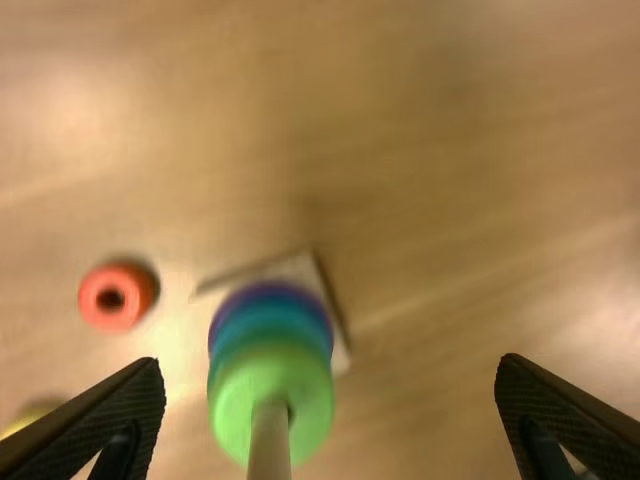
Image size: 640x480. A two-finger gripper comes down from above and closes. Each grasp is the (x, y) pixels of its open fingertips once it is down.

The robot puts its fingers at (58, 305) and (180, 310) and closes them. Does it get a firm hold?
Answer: Yes

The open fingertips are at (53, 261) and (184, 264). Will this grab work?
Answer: No

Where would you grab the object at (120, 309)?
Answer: [[91, 253], [151, 331]]

